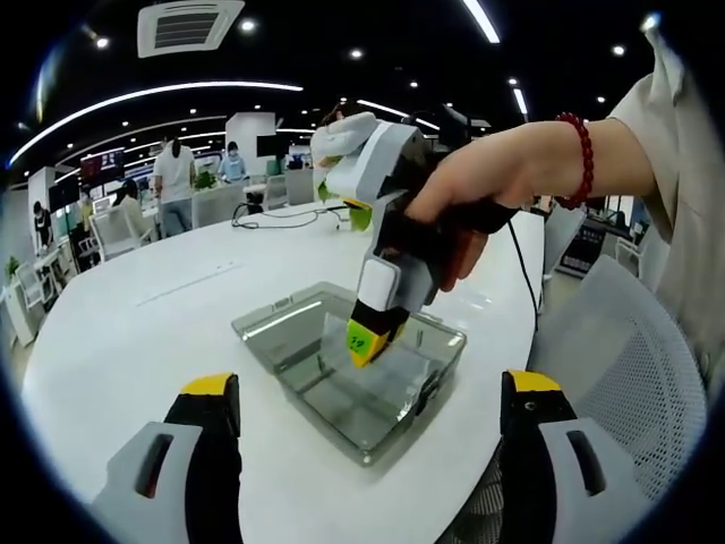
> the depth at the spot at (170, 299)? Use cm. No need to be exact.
roughly 35cm
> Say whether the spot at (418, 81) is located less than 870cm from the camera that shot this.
yes
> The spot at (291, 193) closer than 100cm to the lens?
no
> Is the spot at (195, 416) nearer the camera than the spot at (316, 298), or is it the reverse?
the spot at (195, 416)
